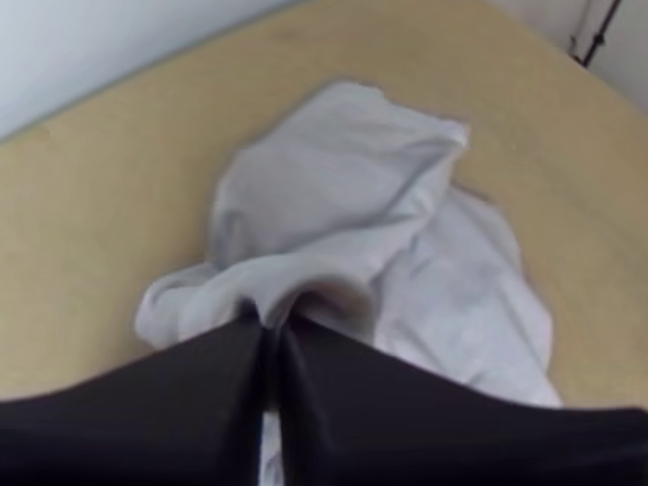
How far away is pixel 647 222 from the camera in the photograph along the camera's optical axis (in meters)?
0.536

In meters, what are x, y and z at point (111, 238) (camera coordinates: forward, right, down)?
(0.422, -0.168, -0.001)

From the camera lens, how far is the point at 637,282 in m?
0.490

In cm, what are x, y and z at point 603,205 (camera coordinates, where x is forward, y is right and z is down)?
(53.8, 29.8, -3.3)

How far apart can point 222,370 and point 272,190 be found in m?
0.378

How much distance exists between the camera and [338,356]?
0.077 metres

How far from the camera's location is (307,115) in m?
0.511

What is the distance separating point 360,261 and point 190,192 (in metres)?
0.161

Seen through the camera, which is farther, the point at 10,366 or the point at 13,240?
the point at 13,240

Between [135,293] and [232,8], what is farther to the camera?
[232,8]

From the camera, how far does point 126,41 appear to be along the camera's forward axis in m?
0.527

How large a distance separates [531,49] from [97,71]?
542 millimetres

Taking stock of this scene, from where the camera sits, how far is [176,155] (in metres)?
0.478

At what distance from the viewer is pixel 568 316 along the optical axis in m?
0.456

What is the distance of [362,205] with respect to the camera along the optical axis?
456 millimetres

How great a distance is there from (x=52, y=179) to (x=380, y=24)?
0.423m

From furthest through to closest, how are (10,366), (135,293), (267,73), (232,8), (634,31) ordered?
(634,31) > (232,8) > (267,73) > (135,293) > (10,366)

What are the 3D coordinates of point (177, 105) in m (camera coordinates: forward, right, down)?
(0.512, -0.140, -0.132)

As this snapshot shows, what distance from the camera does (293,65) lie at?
0.571 meters

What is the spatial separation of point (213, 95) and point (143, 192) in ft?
0.441

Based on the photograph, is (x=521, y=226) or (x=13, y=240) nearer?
(x=13, y=240)

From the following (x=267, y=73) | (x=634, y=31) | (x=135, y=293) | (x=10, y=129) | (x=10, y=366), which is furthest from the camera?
(x=634, y=31)

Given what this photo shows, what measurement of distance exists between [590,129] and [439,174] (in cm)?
26.7
